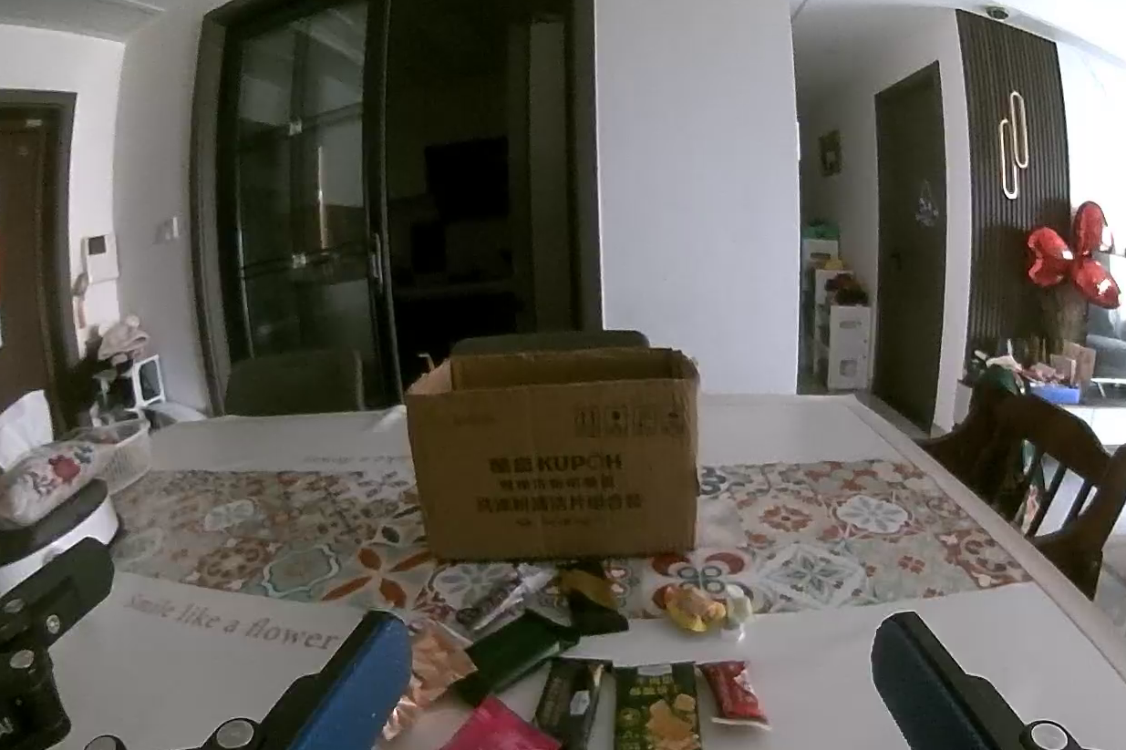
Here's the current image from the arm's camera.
Prompt: Is this statement false or true: the cardboard box near [560, 450] is larger than the dark green packet near [656, 722] in real life?
Response: true

Prompt: If the arm's fingers were set just wide enough for the cardboard box near [560, 450], would they be too narrow for the dark green packet near [656, 722]?
Response: no

